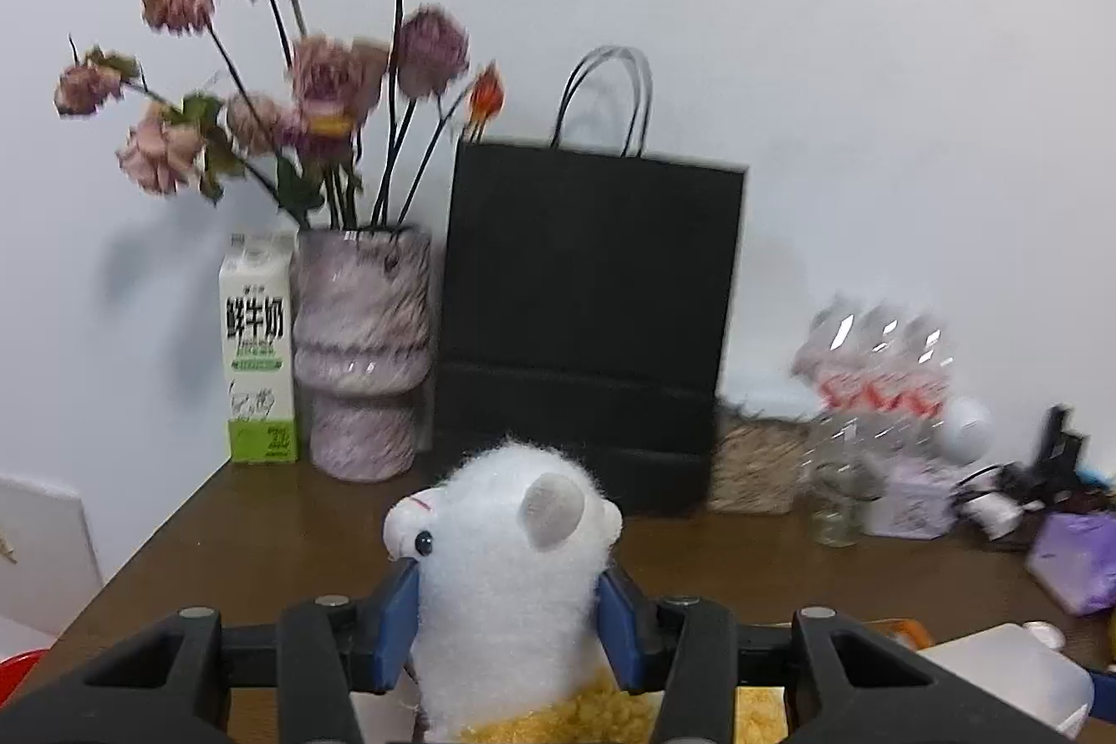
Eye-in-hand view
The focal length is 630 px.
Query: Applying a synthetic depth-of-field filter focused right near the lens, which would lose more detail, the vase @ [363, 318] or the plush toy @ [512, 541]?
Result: The vase.
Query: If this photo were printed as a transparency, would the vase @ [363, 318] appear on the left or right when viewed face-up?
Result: Left.
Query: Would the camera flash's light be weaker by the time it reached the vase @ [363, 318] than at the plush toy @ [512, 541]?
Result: Yes.
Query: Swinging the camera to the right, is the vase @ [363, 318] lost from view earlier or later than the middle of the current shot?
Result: Earlier.
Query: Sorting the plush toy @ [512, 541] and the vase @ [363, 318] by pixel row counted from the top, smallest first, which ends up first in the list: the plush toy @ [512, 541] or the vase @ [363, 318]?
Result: The vase.
